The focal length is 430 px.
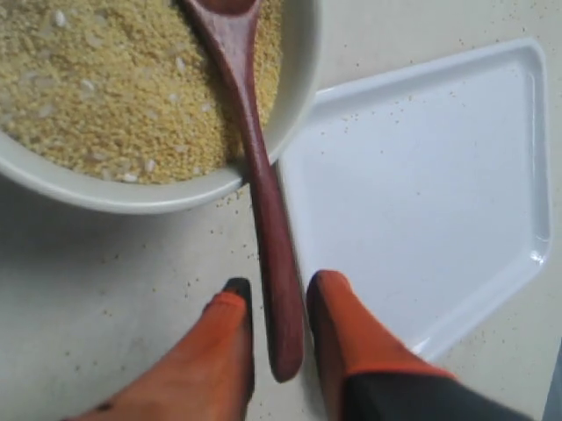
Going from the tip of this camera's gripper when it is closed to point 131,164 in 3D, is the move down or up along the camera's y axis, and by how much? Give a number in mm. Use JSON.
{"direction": "up", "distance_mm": 42}

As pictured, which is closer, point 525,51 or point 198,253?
point 198,253

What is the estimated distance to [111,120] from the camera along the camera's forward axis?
0.395 ft

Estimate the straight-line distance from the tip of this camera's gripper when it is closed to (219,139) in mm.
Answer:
62

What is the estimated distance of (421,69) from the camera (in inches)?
10.22

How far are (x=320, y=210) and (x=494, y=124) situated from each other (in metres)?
0.175

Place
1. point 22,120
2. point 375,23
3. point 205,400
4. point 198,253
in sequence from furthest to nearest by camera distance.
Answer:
point 375,23, point 198,253, point 22,120, point 205,400

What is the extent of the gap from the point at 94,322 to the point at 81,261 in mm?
26

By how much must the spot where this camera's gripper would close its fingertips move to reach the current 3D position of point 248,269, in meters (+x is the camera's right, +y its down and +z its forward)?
(-0.017, 0.005, 0.096)

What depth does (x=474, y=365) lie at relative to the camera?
1.128 ft

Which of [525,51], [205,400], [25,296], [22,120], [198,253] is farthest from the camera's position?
[525,51]

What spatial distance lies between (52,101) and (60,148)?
1.2 cm

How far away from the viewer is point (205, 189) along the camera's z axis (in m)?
0.137

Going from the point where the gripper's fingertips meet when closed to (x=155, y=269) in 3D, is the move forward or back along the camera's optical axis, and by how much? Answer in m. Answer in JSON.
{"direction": "forward", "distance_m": 0.068}

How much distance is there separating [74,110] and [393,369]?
0.098 metres

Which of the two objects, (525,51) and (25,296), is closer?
(25,296)

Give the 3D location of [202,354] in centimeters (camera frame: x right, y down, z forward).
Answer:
(-1.4, 2.9, 7.9)

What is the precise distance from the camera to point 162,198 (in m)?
0.124

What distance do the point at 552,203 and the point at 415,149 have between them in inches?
7.92

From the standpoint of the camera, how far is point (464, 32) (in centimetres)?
29.8

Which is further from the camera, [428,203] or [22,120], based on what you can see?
[428,203]

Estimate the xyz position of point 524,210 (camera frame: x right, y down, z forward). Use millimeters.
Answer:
(204, 14, 364)

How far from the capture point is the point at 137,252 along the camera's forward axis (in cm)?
18.3

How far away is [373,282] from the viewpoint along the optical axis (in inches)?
10.49

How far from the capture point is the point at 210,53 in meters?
0.141

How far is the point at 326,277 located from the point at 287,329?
0.018 metres

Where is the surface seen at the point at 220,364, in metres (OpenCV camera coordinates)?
(-0.010, 0.030, 0.076)
